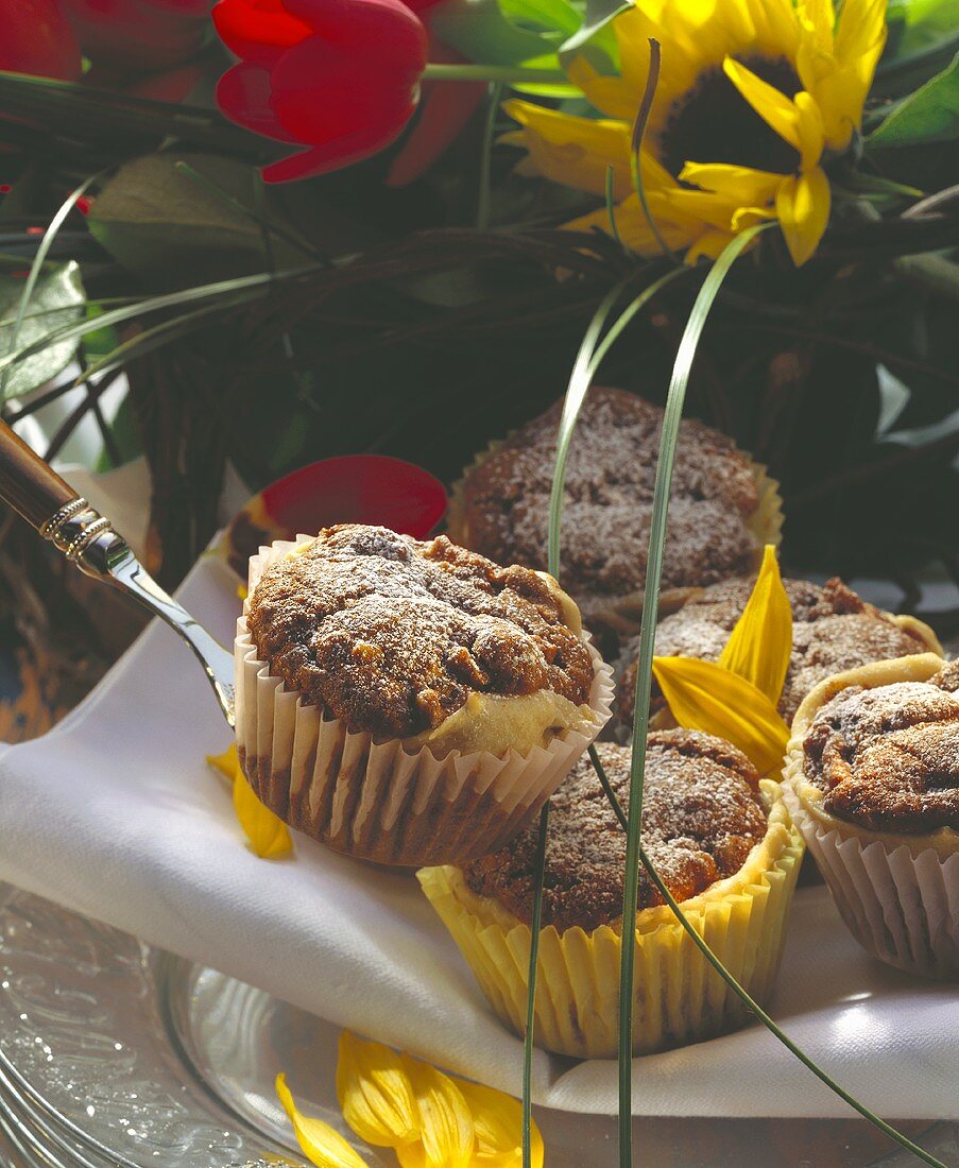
The camera is separated from the muffin at (585, 902) by 37.0 centimeters.
Measured in 3D, the distance from the crumbly muffin crust at (410, 629) to the green leaf at (184, 221) is 17.0 centimeters.
End to end, the crumbly muffin crust at (410, 629) spans about 6.2 centimeters.
The muffin at (585, 902) has a width of 6.7 centimeters.
From the image, the width of the green leaf at (184, 221) is estimated at 3.3 centimeters.
